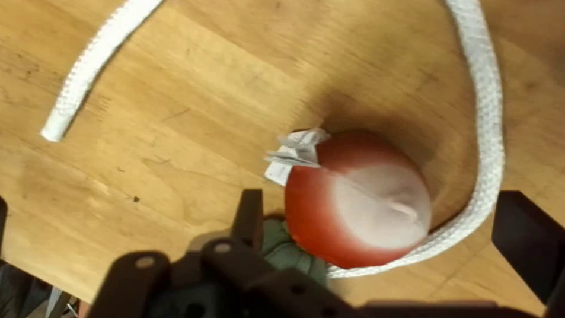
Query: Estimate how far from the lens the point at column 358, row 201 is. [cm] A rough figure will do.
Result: Around 22 centimeters
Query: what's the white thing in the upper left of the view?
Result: It's the end of a white braided rope or cord.
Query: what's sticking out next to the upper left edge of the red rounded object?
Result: A crumpled white piece that looks like a tag is next to it.
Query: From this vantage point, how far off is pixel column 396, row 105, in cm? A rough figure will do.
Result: Around 25 centimeters
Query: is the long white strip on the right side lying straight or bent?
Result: It's bent, curving down and round to the left.
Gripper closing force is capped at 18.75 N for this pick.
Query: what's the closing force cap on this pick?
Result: The closing force is capped at 18.75 N.
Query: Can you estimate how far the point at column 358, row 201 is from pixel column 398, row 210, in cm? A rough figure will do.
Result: Around 2 centimeters
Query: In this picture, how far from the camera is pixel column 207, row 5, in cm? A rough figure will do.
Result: Around 25 centimeters
